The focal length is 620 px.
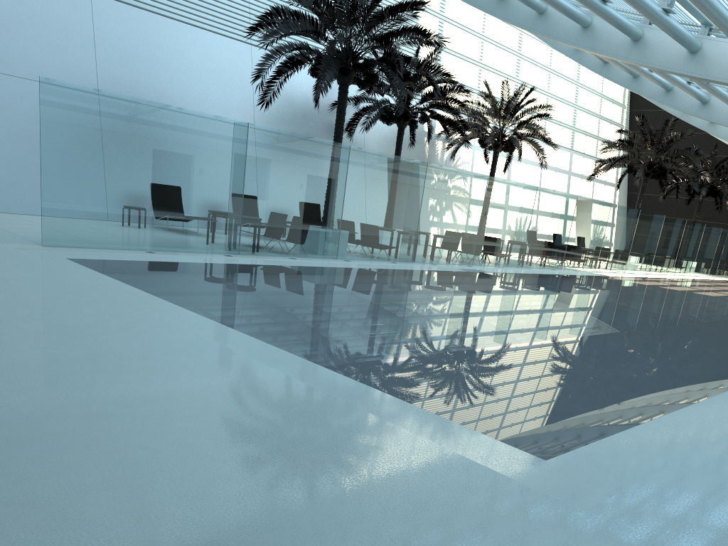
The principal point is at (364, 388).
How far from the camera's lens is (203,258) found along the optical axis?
39.7ft

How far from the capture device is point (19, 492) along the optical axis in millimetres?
2812

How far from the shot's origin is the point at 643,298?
16.6 metres

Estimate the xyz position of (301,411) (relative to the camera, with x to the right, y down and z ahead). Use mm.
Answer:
(-441, 166, 4342)

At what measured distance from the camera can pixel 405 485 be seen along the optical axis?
3430 millimetres

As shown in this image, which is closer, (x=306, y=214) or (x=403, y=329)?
(x=403, y=329)

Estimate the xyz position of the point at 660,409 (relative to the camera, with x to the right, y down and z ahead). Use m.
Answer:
(2.82, 0.20, 5.89)

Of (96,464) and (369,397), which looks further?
(369,397)

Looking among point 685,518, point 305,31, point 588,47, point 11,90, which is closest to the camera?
point 685,518

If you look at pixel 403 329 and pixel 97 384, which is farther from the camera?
pixel 403 329

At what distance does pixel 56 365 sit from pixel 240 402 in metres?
1.47

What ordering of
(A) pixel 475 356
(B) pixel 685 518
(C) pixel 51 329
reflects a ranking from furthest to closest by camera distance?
(A) pixel 475 356, (C) pixel 51 329, (B) pixel 685 518

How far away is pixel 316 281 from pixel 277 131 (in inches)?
156

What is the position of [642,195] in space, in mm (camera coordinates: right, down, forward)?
(12818, -8897, 28545)

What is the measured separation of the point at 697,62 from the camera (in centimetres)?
923

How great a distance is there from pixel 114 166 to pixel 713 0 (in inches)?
364

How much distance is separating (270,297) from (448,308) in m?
3.05

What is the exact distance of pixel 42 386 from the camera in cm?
414

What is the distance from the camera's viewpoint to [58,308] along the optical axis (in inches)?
250

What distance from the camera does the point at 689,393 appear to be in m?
6.69

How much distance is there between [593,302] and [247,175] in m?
8.14

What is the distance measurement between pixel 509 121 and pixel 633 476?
78.4 feet

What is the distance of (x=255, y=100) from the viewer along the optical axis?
20.0 meters
